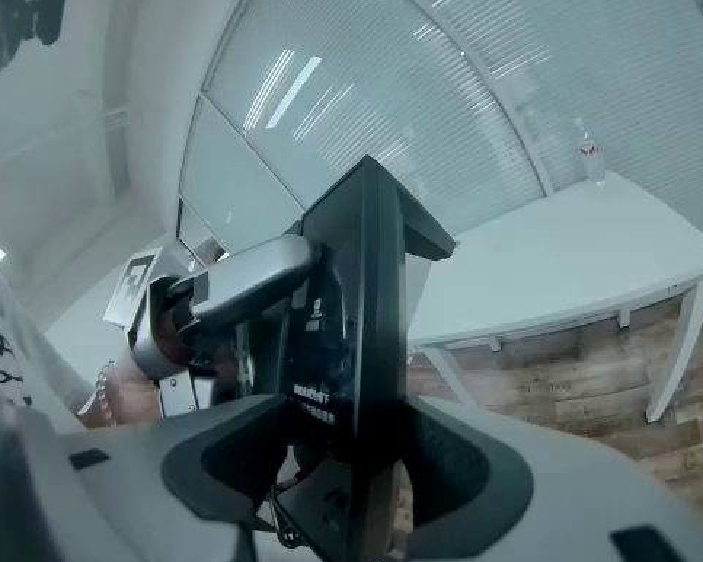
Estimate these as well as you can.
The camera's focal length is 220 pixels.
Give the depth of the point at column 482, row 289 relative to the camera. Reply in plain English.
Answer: It's roughly 59.9 cm from the lens.
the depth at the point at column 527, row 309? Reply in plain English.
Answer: Roughly 43.2 cm from the viewpoint.
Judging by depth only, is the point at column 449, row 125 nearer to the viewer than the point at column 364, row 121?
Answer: yes
